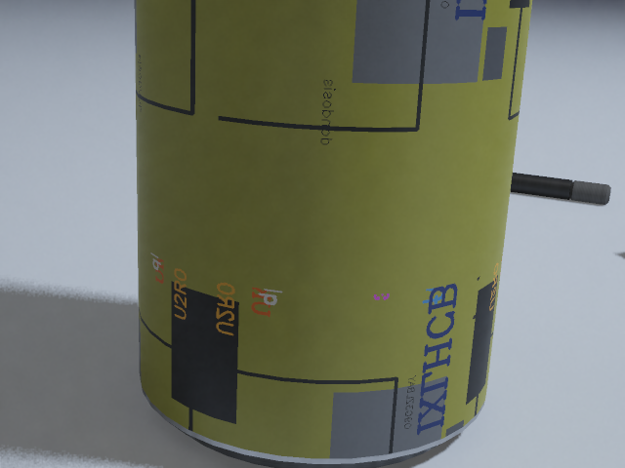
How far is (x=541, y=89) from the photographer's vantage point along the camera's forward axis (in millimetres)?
635

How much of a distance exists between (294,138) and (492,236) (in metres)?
0.04

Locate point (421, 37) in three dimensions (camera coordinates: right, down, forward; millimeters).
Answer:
(15, -27, 121)

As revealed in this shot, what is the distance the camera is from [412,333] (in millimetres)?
135

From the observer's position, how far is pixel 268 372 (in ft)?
0.44

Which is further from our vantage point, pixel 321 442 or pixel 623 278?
pixel 623 278

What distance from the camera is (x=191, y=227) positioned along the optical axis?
0.439 feet

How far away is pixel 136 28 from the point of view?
0.465 ft

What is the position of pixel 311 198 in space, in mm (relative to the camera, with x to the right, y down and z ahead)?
(0, -5, 125)

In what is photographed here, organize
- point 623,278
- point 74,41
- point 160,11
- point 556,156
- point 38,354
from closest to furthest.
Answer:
point 160,11
point 38,354
point 623,278
point 556,156
point 74,41

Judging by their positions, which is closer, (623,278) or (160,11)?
(160,11)

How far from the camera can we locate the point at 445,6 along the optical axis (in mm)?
121

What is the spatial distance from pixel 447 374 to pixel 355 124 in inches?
1.80

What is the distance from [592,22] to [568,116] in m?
1.17

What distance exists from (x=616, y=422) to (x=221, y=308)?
0.08 meters

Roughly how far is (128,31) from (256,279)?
34.05 inches

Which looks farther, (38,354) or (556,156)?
(556,156)

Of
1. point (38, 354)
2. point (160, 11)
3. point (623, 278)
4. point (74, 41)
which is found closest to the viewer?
point (160, 11)

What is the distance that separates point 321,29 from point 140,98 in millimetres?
38

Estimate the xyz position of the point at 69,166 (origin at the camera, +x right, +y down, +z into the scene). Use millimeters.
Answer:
(-94, -26, 340)

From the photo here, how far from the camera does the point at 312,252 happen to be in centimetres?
12.8

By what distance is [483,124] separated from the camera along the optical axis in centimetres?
13.2

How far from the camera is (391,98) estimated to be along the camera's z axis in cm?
12.2
